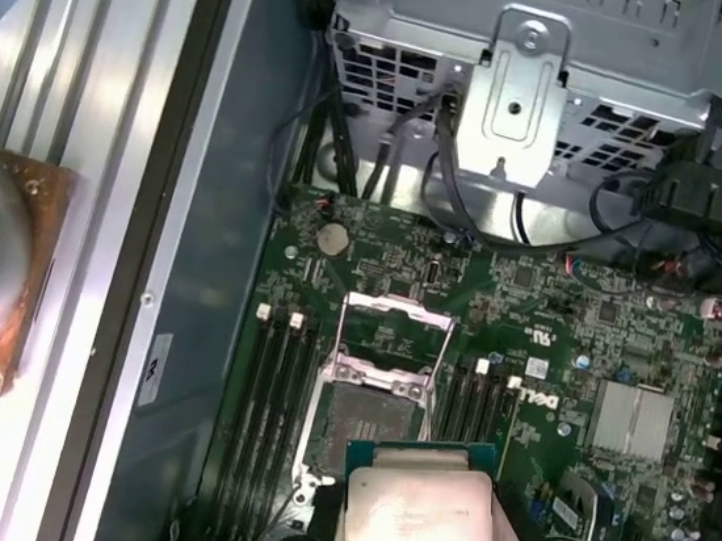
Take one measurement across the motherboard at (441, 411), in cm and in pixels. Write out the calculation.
Physical size ≈ 30.2 cm
Endpoints: (236, 359), (702, 479)
Size in the image = √((702 - 236)² + (479 - 359)²) = 481 px
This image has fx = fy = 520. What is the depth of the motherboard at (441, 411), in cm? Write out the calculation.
Distance = focal length × physical size / size in the image = 520 × 30.2 / 481 = 32.6 cm
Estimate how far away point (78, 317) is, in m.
0.35
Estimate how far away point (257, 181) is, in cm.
28.5
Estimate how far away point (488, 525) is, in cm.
15.2
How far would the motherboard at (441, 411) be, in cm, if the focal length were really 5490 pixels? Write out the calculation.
Distance = focal length × physical size / size in the image = 5490 × 30.2 / 481 = 344.7 cm
